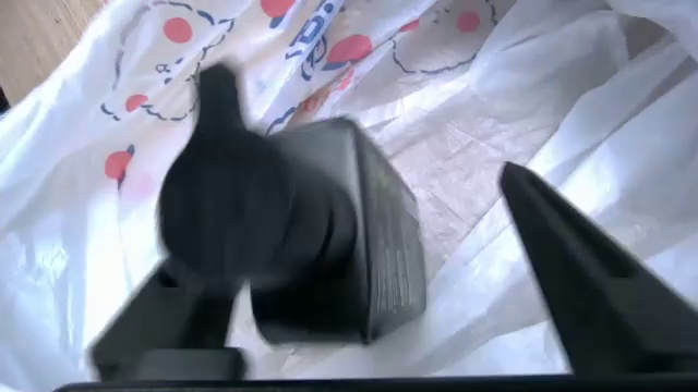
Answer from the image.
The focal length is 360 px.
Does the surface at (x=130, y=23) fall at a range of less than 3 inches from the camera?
No

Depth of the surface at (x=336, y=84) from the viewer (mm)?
It's 187 millimeters away.

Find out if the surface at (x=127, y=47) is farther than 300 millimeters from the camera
No

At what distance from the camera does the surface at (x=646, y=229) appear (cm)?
Somewhere near 15.5 centimeters.

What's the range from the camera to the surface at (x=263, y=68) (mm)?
Close to 177 millimeters.

